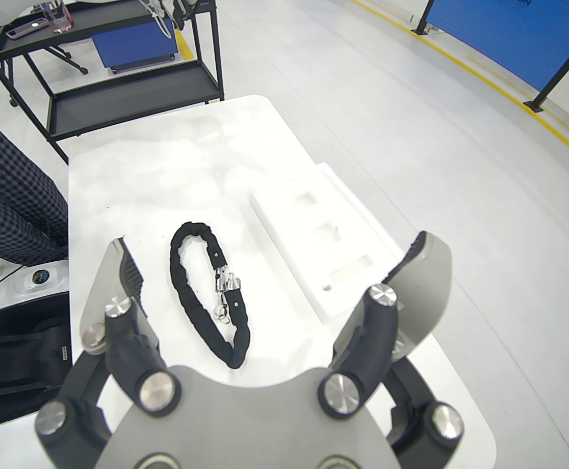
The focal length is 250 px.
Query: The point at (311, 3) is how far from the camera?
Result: 2.880 m
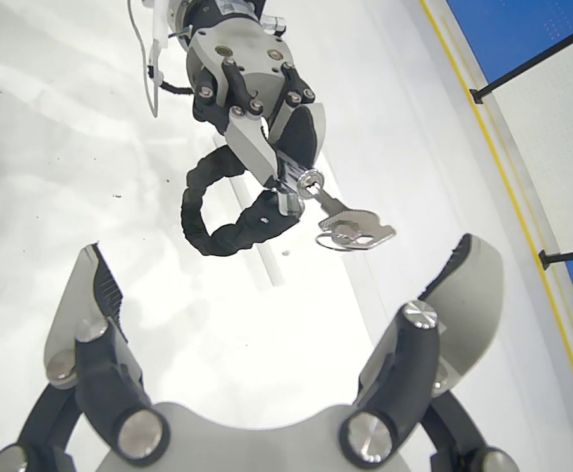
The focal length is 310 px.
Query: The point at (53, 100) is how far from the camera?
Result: 0.427 m
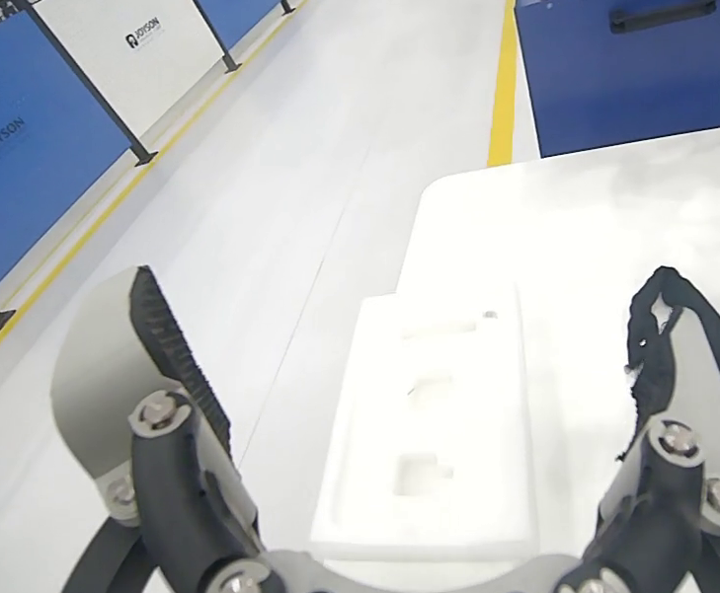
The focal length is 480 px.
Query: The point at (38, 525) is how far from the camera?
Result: 1.596 m
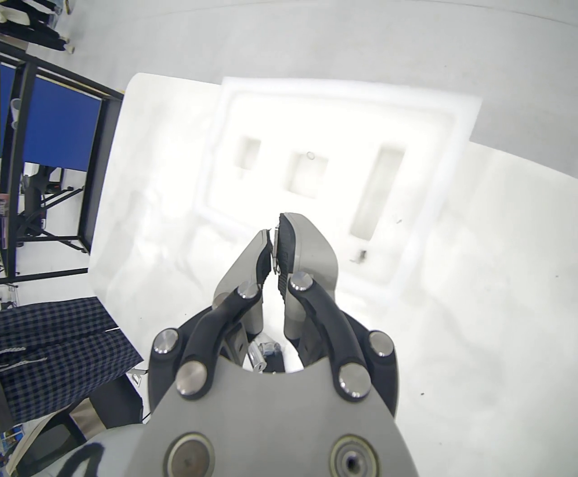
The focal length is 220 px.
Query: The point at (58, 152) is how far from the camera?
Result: 1.547 m
